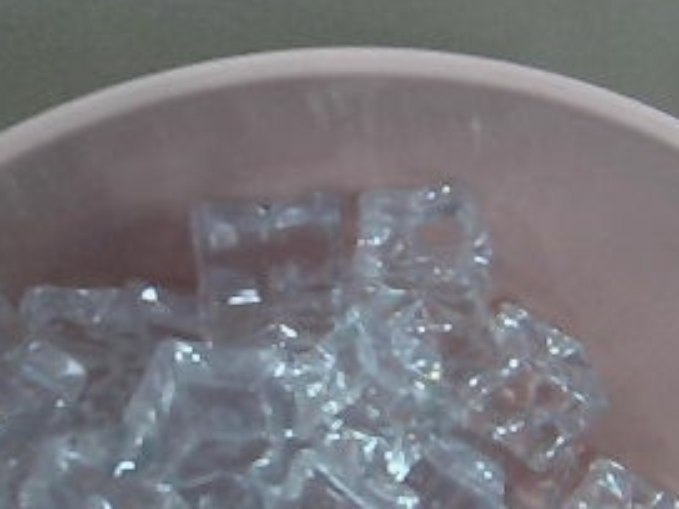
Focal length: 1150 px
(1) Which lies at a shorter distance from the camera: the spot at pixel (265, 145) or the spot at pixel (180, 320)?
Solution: the spot at pixel (265, 145)
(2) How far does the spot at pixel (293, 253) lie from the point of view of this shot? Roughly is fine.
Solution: 19 centimeters
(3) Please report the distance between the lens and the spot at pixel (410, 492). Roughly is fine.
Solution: 20 centimeters
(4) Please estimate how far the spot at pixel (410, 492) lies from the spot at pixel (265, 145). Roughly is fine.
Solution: 7 centimeters
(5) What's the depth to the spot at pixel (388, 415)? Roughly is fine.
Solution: 20 centimeters
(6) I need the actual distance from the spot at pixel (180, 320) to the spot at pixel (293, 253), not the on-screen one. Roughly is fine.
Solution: 2 centimeters
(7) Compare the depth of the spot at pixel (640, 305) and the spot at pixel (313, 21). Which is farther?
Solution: the spot at pixel (313, 21)
